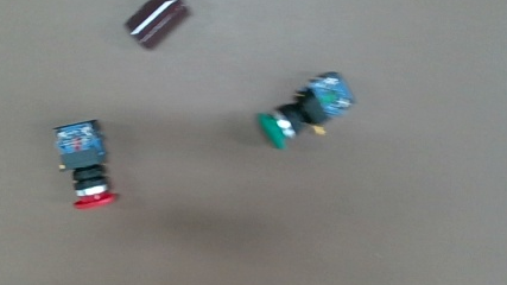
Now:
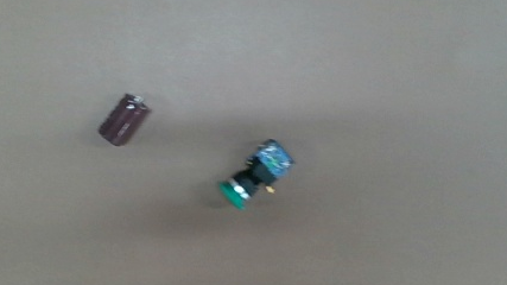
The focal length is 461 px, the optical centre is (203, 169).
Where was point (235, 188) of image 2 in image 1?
[279, 122]
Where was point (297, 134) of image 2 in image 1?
[361, 71]
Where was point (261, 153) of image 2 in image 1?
[316, 86]
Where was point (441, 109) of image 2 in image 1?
out of view
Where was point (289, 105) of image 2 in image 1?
[359, 33]
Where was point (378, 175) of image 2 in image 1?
[446, 136]
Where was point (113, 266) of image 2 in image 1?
[115, 196]
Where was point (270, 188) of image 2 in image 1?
[319, 128]
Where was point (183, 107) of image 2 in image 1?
[232, 15]
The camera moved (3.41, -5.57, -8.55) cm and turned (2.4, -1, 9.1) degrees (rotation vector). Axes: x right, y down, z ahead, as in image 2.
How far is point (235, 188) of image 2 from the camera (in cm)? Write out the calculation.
Same point in image 1: (279, 122)
Lens distortion: small
Without the rotation = (279, 122) rotated by (-2.4, 1, -9.1) degrees = (280, 129)
Disparity in y = 129 - 188 = -59 px
Pixels from centre = 129 - 169 = -40 px
Depth = (focal length · move down - pixels from centre · move ahead) / disparity = (461 · (-5.57) - (-40) · (-8.55)) / (-59) = (-2567.77 - 342) / (-59) = -2909.77 / (-59) = 49.3 cm
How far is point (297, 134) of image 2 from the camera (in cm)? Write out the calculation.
Same point in image 1: (361, 71)
Lens distortion: small
Without the rotation = (361, 71) rotated by (-2.4, 1, -9.1) degrees = (353, 66)
Disparity in y = 66 - 134 = -68 px
Pixels from centre = 66 - 169 = -103 px
Depth = (focal length · move down - pixels from centre · move ahead) / disparity = (461 · (-5.57) - (-103) · (-8.55)) / (-68) = (-2567.77 - 880.65) / (-68) = -3448.42 / (-68) = 50.7 cm
